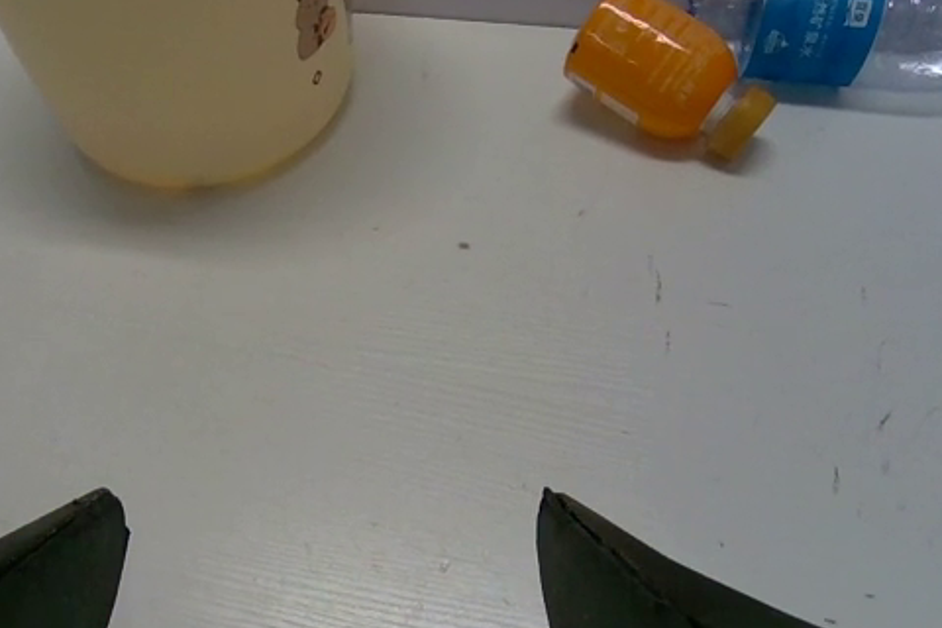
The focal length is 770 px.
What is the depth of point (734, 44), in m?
0.483
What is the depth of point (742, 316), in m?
0.408
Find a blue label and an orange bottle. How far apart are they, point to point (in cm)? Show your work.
Blue label: pixel (821, 12), depth ≈ 44.5 cm
Orange bottle: pixel (642, 55), depth ≈ 43.7 cm
Difference in the image plane ≈ 11.2 cm
Depth difference = 44.5 − 43.7 = 0.8 cm
Straight-line distance = √(difference in the image plane² + depth difference²) = √(11.2² + 0.8²) = 11.2 cm
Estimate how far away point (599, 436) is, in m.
0.381
